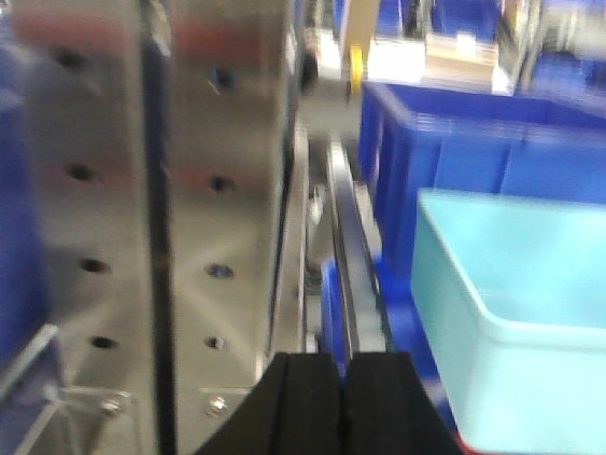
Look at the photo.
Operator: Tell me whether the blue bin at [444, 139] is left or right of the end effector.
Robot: right
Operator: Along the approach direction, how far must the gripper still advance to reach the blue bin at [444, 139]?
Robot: approx. 38.3cm
